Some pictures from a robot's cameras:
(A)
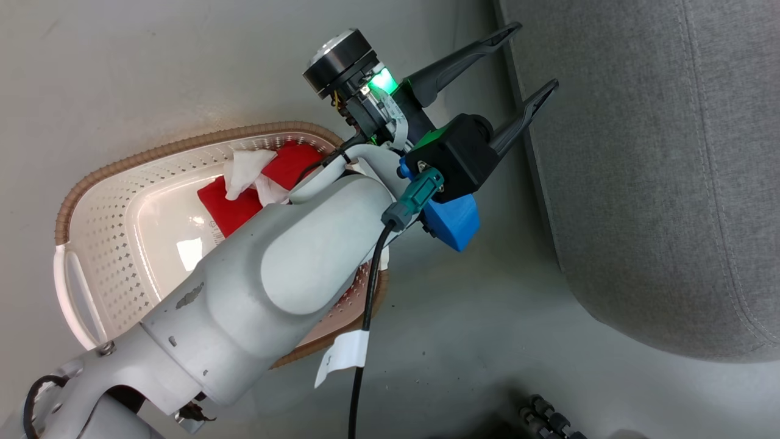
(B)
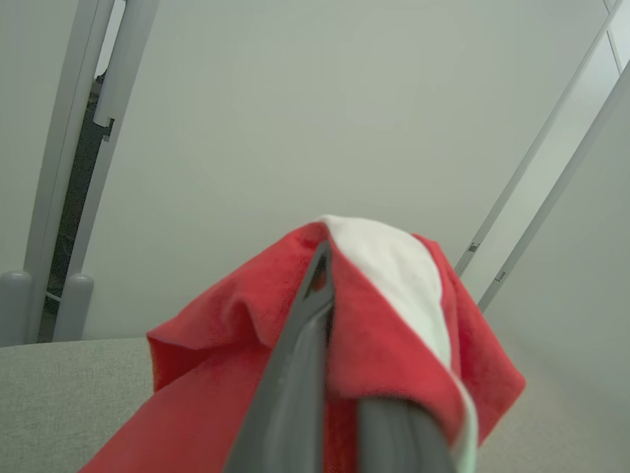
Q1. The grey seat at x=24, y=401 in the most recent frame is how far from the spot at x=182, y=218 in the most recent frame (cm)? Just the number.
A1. 36.6

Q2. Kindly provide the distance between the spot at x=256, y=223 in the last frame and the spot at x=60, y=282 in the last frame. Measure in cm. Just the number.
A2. 32.9

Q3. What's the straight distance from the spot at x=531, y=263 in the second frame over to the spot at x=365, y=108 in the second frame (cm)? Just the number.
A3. 77.2

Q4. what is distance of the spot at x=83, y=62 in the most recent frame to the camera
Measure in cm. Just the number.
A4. 41.3

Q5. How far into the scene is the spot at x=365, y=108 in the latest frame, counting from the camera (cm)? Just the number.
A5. 63.8

